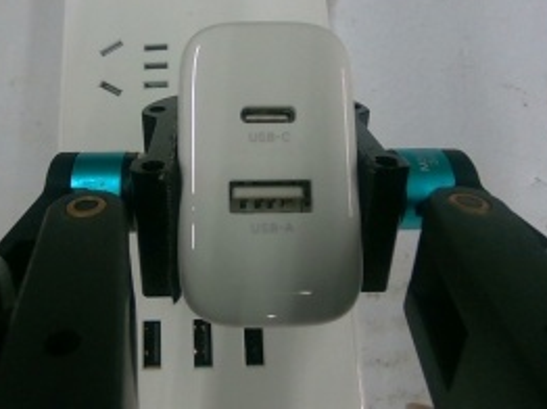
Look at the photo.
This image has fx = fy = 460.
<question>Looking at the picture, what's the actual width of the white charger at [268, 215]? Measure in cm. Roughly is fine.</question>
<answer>About 3cm</answer>
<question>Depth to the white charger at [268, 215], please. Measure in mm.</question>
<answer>About 86mm</answer>
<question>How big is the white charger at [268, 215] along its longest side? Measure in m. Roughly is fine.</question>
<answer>About 0.06m</answer>
